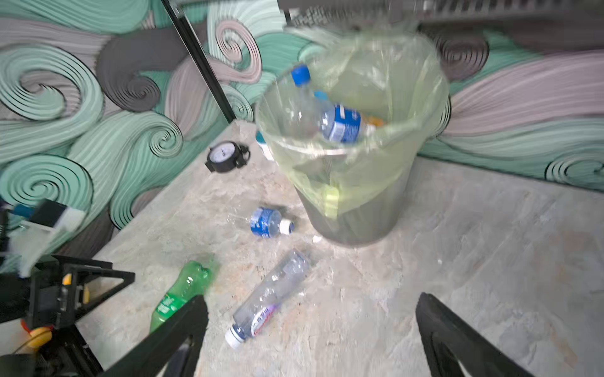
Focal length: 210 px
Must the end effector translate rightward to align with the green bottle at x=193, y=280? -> Nope
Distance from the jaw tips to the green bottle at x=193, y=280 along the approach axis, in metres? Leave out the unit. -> 0.245
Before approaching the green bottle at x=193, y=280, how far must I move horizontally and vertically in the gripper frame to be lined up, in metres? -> left 0.233, down 0.270
